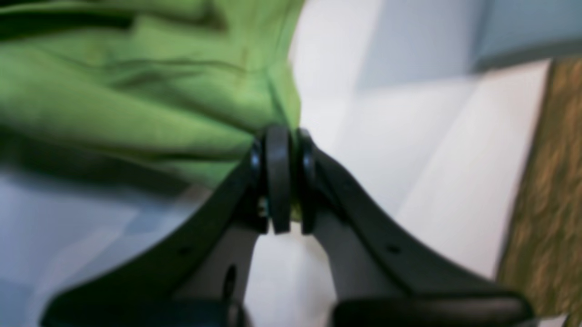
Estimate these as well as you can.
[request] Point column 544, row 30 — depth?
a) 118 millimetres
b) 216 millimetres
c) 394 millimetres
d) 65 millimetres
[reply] b
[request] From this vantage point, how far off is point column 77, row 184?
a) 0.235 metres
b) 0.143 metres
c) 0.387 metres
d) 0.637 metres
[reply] b
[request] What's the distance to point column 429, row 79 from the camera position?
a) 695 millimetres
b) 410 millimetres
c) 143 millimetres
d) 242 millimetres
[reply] d
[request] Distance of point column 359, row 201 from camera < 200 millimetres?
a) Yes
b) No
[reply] a
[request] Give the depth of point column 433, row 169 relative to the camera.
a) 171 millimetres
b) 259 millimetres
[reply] b
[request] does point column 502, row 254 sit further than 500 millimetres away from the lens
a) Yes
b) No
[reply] b
